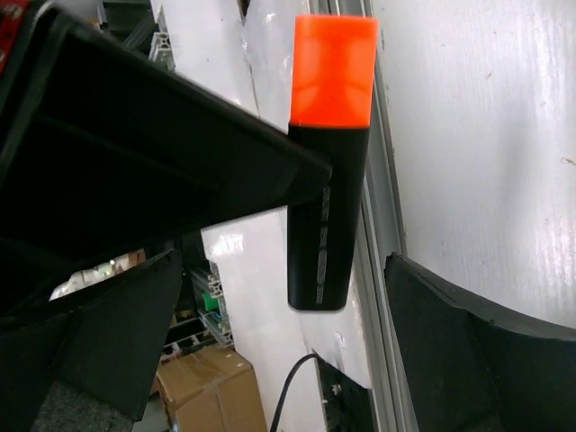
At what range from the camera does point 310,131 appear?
0.352 feet

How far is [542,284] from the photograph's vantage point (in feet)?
0.593

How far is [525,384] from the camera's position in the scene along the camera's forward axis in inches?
2.29

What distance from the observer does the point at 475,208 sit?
205mm

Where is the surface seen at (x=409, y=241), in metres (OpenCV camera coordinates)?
(0.083, 0.021, 0.258)

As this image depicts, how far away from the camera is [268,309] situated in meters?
0.548

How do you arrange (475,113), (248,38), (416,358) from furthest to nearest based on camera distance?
(248,38), (475,113), (416,358)

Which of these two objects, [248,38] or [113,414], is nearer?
[113,414]

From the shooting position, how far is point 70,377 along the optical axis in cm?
7.7

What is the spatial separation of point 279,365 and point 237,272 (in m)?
0.182

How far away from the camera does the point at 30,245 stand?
0.091 meters

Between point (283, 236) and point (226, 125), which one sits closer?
point (226, 125)

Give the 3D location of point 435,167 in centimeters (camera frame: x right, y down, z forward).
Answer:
(8.9, -2.9, 22.5)

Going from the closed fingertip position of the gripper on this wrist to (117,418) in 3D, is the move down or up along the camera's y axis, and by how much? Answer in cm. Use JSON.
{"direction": "down", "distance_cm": 3.8}

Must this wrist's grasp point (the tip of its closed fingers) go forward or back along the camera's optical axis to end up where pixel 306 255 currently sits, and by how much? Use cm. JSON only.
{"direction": "back", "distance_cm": 2.0}

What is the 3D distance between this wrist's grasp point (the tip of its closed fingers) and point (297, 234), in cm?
2.6

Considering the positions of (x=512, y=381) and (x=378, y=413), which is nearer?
(x=512, y=381)

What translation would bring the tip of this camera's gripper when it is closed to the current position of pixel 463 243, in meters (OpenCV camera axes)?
(0.110, -0.001, 0.068)

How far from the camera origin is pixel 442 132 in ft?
0.703

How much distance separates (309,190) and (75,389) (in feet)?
0.257

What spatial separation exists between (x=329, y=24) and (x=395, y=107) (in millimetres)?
158

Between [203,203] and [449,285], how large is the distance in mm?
76

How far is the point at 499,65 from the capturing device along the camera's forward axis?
17.6 cm

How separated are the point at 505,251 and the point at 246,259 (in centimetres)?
44.9

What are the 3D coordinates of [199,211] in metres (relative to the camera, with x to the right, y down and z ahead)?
(-0.028, 0.000, 0.104)

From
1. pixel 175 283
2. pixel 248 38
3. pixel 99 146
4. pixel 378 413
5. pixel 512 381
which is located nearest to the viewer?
pixel 512 381

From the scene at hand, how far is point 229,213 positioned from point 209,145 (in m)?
0.023
